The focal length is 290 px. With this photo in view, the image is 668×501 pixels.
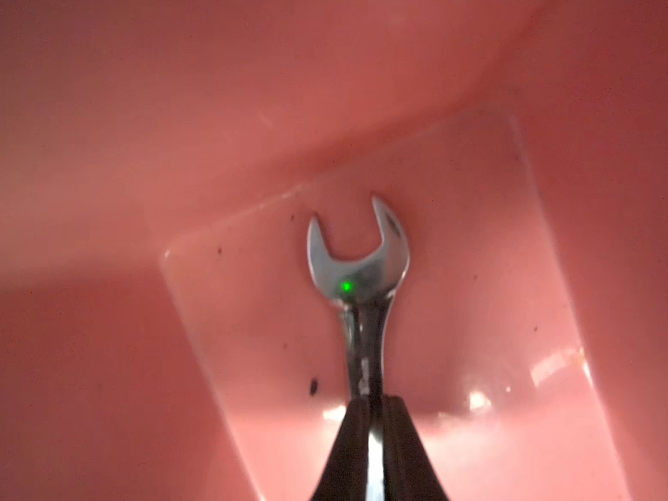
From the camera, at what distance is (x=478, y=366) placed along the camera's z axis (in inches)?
4.01

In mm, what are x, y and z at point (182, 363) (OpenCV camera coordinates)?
(-56, 39, 112)

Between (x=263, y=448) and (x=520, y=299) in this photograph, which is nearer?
(x=520, y=299)

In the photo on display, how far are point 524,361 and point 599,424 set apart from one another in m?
0.034

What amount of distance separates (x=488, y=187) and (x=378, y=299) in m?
0.053

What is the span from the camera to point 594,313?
0.089 meters

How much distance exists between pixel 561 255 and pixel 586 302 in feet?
0.054

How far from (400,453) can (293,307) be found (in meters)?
0.061

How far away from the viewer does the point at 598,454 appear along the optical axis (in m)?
0.097

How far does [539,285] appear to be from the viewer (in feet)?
0.315

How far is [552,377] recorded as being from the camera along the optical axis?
9.8cm

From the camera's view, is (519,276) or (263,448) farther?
(263,448)

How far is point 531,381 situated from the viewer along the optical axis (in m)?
0.099

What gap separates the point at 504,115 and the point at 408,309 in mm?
69

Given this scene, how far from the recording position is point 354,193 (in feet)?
0.341

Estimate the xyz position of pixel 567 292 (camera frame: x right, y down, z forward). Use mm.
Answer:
(82, 14, 95)

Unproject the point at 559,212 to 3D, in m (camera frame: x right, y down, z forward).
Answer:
(0.075, -0.012, 0.089)

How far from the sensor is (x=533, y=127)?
0.283 feet

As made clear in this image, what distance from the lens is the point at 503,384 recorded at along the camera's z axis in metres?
0.101

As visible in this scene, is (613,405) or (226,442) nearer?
(613,405)

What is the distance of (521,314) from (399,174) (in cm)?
6.4
